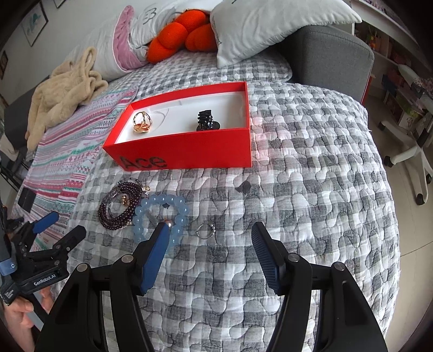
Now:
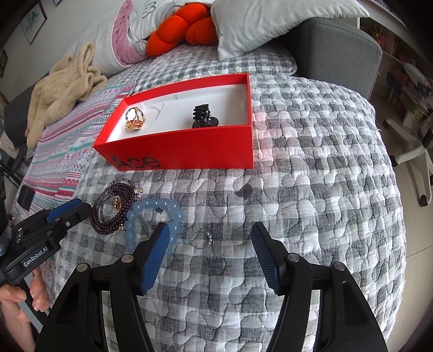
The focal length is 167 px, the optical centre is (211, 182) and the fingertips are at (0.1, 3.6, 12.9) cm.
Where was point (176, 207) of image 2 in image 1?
[182, 202]
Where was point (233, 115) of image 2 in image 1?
[233, 120]
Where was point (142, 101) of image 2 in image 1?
[148, 106]
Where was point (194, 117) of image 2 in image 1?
[199, 121]
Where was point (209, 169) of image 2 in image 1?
[211, 168]
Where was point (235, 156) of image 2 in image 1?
[235, 156]
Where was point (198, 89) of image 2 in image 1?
[200, 95]
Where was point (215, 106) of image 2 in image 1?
[216, 112]
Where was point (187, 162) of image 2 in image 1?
[192, 162]
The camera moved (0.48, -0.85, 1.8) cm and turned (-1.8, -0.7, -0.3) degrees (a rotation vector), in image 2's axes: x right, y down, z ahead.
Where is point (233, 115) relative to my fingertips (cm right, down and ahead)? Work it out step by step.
Match in image 1: (233, 120)
Lens distortion: small
Corrected for the turn = (233, 120) rotated by (1.8, 0.7, 0.3) degrees = (236, 114)
Disparity in x = 236 - 233 = 3 px, too small to triangulate
Depth ≈ 14.8 cm
Right of the camera ≈ 2.1 cm
Down from the camera ≈ -6.4 cm
From the fingertips = (right, down, depth) - fingertips = (2.1, -6.4, 14.8) - (0.1, 3.6, 12.9) = (2.0, -10.0, 1.9) cm
Between the fingers? no
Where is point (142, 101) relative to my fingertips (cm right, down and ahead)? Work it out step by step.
Match in image 1: (148, 106)
Lens distortion: too large to triangulate
Depth ≈ 20.3 cm
Right of the camera ≈ -9.9 cm
Down from the camera ≈ -11.7 cm
From the fingertips = (right, down, depth) - fingertips = (-9.9, -11.7, 20.3) - (0.1, 3.6, 12.9) = (-10.0, -15.3, 7.4) cm
Between the fingers? no
